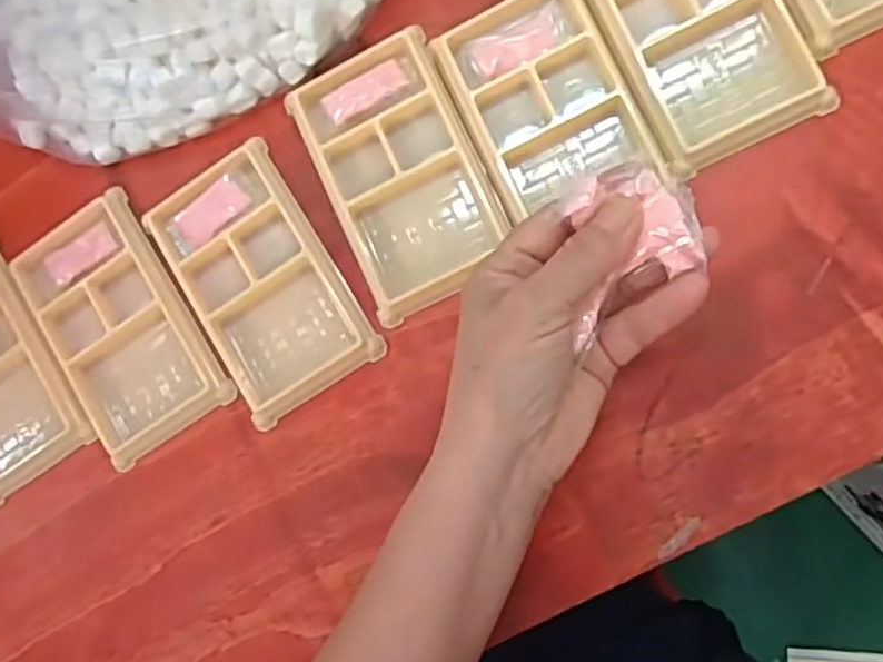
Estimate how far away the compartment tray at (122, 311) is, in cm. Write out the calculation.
Edge pixels: (60, 224), (178, 432)
True span ≈ 13.2 cm
Span in the image = √((178 - 60)² + (432 - 224)²) = 239 px
Focal length ≈ 710 px
Distance from the camera = focal length × true span / span in the image = 710 × 13.2 / 239 = 39.2 cm
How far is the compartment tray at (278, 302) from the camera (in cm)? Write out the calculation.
Edge pixels: (197, 176), (325, 389)
True span ≈ 13.2 cm
Span in the image = √((325 - 197)² + (389 - 176)²) = 249 px
Distance from the camera = focal length × true span / span in the image = 710 × 13.2 / 249 = 37.6 cm
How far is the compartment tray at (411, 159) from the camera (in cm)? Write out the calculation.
Edge pixels: (352, 57), (456, 292)
True span ≈ 13.2 cm
Span in the image = √((456 - 352)² + (292 - 57)²) = 257 px
Distance from the camera = focal length × true span / span in the image = 710 × 13.2 / 257 = 36.5 cm
